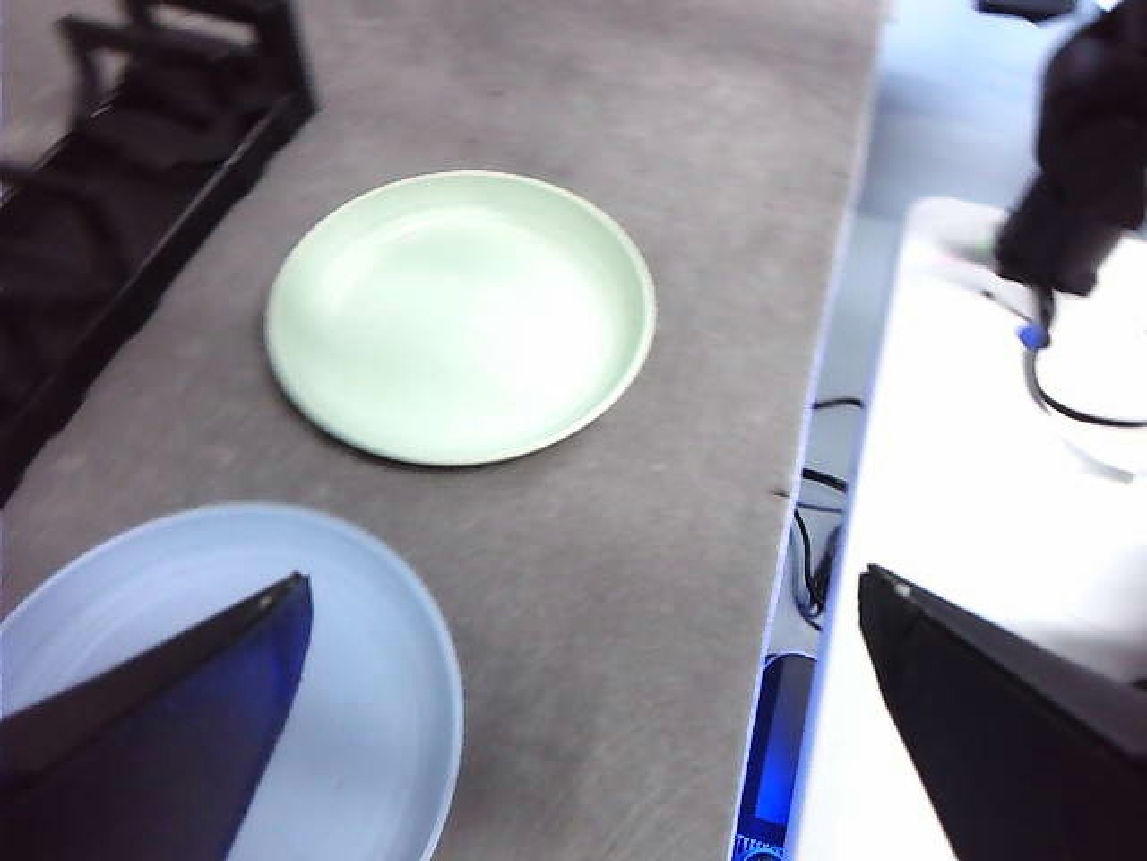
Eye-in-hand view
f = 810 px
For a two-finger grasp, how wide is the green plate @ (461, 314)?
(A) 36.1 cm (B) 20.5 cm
B
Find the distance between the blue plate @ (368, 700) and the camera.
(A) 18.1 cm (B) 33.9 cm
B
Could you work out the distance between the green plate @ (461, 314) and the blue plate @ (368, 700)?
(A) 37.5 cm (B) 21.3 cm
B
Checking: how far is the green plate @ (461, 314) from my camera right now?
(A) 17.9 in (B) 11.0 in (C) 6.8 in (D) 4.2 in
A
